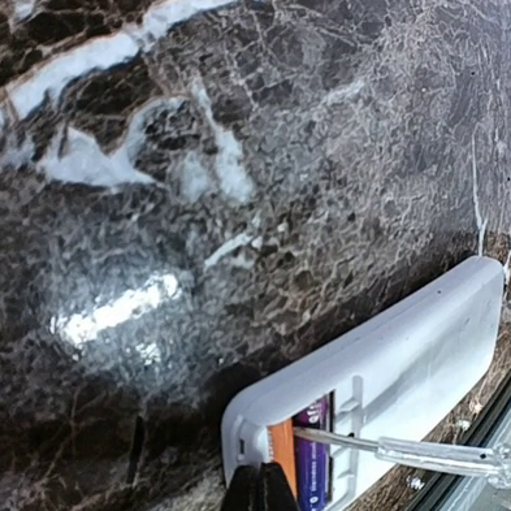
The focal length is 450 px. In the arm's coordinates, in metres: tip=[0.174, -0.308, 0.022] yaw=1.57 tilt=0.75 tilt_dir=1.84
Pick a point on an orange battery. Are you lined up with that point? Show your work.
Orange battery: pixel (281, 437)
Spot straight below the gripper: (224, 455)
Error right in the image: about 0.006 m
Error up in the image: about 0.009 m
Image right, in the arm's axes = (cos(yaw), sin(yaw)) = (cos(1.57), sin(1.57)) = (0.001, 1.000)
Image up, in the arm's axes = (-sin(yaw), cos(yaw)) = (-1.000, 0.001)
Move = error right * image right + error up * image up = 0.006 * (0.001, 1.000) + 0.009 * (-1.000, 0.001) = (-0.009, 0.006) m
Target = tip + move = (0.174, -0.308) + (-0.009, 0.006) = (0.165, -0.302) m
Length of the move = sqrt((-0.009)^2 + 0.006^2) = 0.011 m
Lined up (within 0.02 m)? 0.011 < 0.02, so yes
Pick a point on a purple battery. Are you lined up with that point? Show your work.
Purple battery: pixel (310, 454)
Spot straight below the gripper: (224, 455)
Error right in the image: about 0.015 m
Error up in the image: about 0.000 m
Image right, in the arm's axes = (cos(yaw), sin(yaw)) = (cos(1.57), sin(1.57)) = (0.001, 1.000)
Image up, in the arm's axes = (-sin(yaw), cos(yaw)) = (-1.000, 0.001)
Move = error right * image right + error up * image up = 0.015 * (0.001, 1.000) + 0.000 * (-1.000, 0.001) = (0.000, 0.015) m
Target = tip + move = (0.174, -0.308) + (0.000, 0.015) = (0.174, -0.293) m
Length of the move = sqrt(0.000^2 + 0.015^2) = 0.015 m
Lined up (within 0.02 m)? 0.015 < 0.02, so yes
